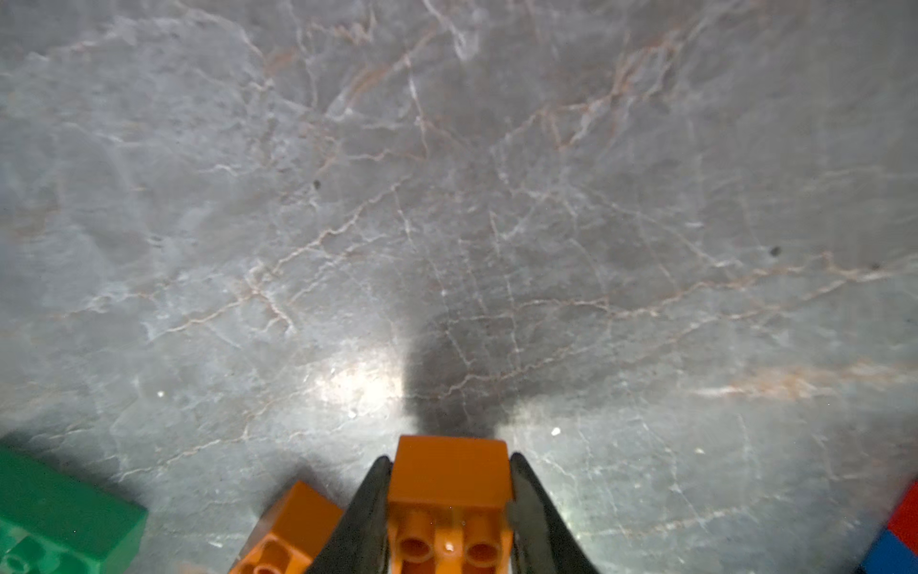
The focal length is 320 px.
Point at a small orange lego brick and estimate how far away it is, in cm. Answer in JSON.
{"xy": [451, 489], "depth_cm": 8.0}
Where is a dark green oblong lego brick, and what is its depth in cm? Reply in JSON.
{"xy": [81, 515], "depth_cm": 12.3}
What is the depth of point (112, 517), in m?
0.127
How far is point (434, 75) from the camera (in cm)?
7.6
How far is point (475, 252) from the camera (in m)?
0.089
